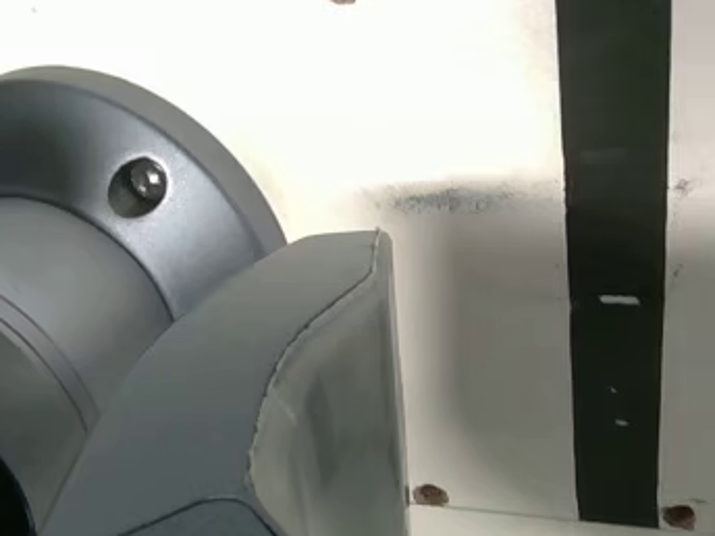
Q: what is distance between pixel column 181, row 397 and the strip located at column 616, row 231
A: around 11.0 centimetres
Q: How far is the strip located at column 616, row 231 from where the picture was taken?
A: around 16.6 centimetres
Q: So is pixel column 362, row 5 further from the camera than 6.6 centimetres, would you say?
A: yes
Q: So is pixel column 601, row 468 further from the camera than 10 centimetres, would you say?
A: yes
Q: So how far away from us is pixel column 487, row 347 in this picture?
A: around 19.0 centimetres
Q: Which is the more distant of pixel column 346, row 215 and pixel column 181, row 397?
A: pixel column 346, row 215
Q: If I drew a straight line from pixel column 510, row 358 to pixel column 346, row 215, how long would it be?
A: around 5.1 centimetres
